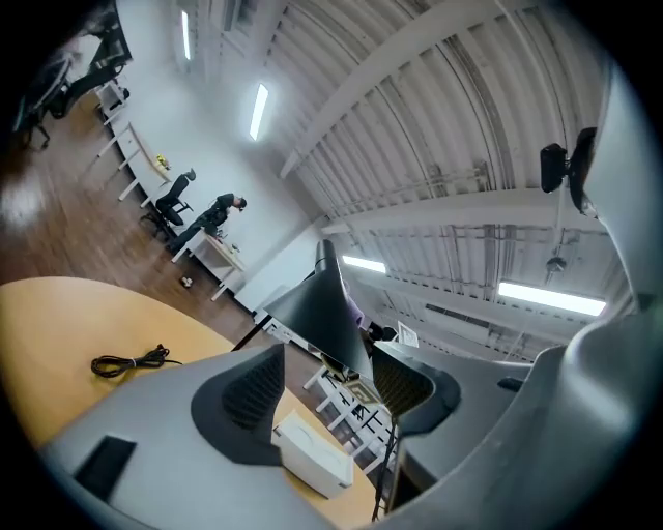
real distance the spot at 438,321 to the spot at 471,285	1.26 m
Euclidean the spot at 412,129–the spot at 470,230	1.37 m
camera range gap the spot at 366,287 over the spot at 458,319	2.58 m
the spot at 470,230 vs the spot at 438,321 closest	The spot at 470,230
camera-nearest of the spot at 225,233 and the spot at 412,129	The spot at 412,129
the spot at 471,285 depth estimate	2.01 m
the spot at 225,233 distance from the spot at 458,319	4.72 m
